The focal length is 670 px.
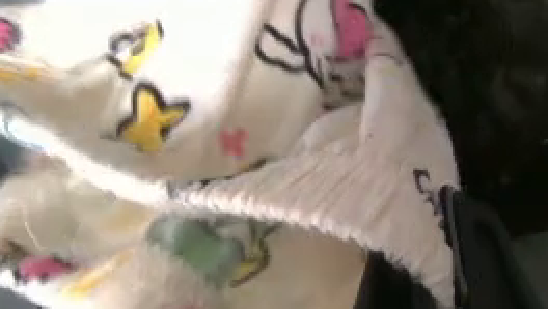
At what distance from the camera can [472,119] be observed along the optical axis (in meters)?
0.65

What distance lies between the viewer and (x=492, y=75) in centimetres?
64.5

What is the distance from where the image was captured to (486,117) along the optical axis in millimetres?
643

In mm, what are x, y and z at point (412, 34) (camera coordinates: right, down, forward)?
(135, -117, 655)

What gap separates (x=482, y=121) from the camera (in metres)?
0.64

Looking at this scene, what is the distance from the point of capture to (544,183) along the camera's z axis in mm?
560

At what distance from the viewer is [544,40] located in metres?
0.63

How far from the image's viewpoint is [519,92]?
2.084 ft

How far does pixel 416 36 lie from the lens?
65.6 centimetres

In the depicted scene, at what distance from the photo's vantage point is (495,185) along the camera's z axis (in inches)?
24.65

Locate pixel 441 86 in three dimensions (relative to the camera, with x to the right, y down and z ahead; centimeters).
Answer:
(16.5, -6.8, 65.5)
